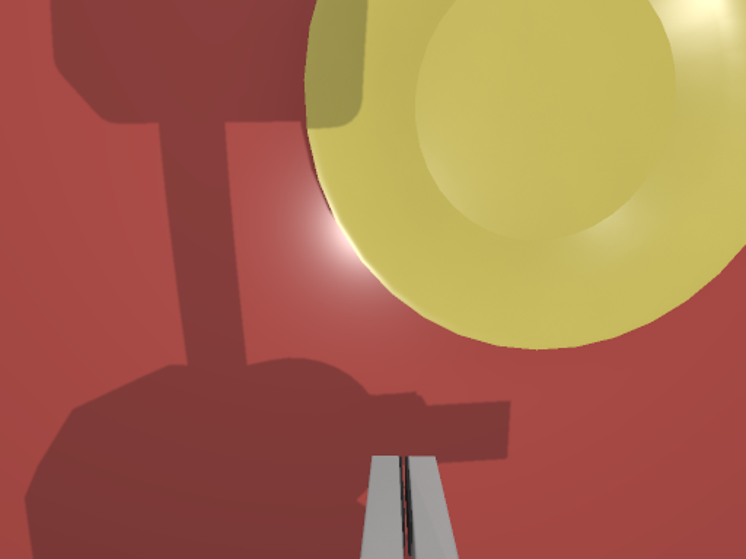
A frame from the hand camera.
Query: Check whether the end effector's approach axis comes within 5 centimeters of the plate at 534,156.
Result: No.
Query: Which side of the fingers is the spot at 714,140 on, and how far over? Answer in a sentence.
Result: With respect to the gripper tips, the lateral displacement of the spot at 714,140 is 10.6 centimeters to the right.
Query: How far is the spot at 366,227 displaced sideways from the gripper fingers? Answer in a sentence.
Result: The left-right offset of the spot at 366,227 with respect to the end effector is 1.2 centimeters to the left.
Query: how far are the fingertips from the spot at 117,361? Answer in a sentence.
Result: The spot at 117,361 lies roughly 10.7 centimeters from the fingertips.
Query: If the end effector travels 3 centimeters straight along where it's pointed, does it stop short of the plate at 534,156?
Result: Yes.
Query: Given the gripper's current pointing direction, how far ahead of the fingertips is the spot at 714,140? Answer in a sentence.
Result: The approach depth from the fingertips to the spot at 714,140 is about 5.2 centimeters.
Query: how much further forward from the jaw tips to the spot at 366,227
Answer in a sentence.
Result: Ignoring sideways offset, the spot at 366,227 is ahead of the fingertips along the approach axis by 2.6 centimeters.
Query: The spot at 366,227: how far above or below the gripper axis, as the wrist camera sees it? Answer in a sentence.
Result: In the end effector frame, the vertical misalignment between the approach axis and the spot at 366,227 is 7.2 centimeters up.
